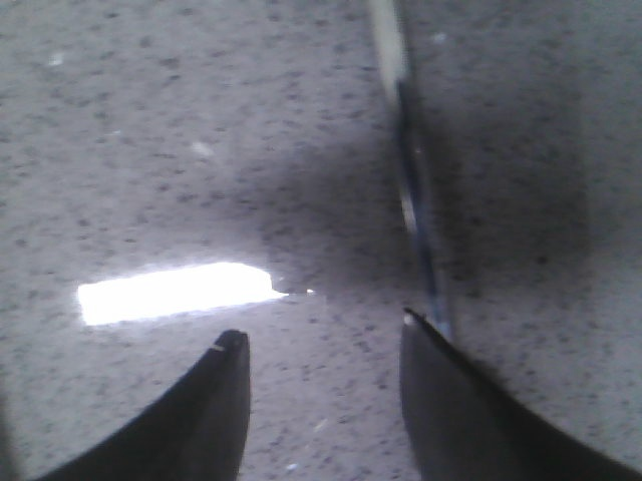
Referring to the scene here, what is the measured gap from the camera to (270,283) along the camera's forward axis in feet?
0.59

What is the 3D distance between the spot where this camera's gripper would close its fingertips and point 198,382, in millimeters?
38

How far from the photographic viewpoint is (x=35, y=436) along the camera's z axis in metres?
0.19

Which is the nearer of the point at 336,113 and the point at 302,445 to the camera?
the point at 336,113

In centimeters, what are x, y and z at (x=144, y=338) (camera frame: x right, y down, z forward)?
(-6.4, 4.1, 18.5)

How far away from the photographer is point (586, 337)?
0.581 ft

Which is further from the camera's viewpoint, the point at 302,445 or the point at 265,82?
the point at 302,445

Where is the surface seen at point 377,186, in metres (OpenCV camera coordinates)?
(0.021, -0.015, 0.172)

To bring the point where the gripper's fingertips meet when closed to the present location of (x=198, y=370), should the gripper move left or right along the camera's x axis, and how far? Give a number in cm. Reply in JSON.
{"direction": "left", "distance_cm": 2.5}

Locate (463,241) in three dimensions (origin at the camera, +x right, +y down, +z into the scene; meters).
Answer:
(0.051, 0.004, 0.173)

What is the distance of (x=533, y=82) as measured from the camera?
0.537 feet

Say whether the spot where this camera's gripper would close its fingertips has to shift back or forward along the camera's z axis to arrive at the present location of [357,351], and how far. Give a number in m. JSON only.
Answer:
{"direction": "forward", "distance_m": 0.065}

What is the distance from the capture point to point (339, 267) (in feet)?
0.58

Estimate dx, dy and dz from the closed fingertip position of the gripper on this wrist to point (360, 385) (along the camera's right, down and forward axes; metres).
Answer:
(0.013, 0.026, 0.068)

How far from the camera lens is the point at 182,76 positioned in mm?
169

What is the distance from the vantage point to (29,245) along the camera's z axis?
181 mm

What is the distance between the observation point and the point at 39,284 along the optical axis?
18.3 cm

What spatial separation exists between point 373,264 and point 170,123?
8.6 centimetres

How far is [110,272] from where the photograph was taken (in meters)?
0.18

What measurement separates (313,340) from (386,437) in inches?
1.84

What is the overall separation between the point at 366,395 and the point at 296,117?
0.343 ft

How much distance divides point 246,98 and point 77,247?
0.08 meters

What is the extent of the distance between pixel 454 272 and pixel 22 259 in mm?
156

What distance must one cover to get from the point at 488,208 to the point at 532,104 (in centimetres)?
3.7
